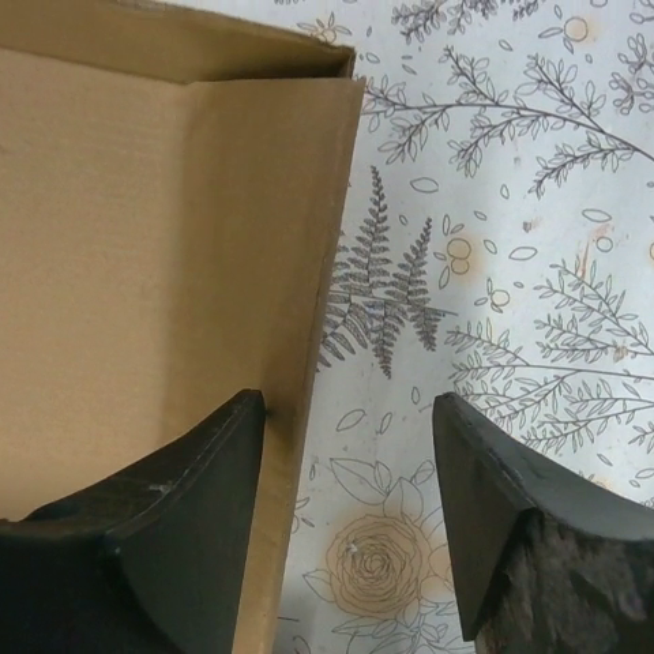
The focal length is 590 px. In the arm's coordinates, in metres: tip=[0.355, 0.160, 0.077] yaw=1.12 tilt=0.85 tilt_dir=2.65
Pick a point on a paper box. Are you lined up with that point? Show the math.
Paper box: pixel (59, 164)
Spot straight below the gripper: (342, 378)
Error right in the image ≈ -0.082 m
Error up in the image ≈ 0.068 m
Image right, in the arm's axes = (cos(yaw), sin(yaw)) = (cos(1.12), sin(1.12)) = (0.436, 0.900)
Image up, in the arm's axes = (-sin(yaw), cos(yaw)) = (-0.900, 0.436)
Move = error right · image right + error up · image up = -0.082 · (0.436, 0.900) + 0.068 · (-0.900, 0.436) = (-0.097, -0.044) m
New position = tip + move = (0.355, 0.160) + (-0.097, -0.044) = (0.258, 0.116) m
Distance to move = √((-0.097)² + (-0.044)²) = 0.107 m
Lined up (within 0.02 m)? 0.107 ≥ 0.02, so no
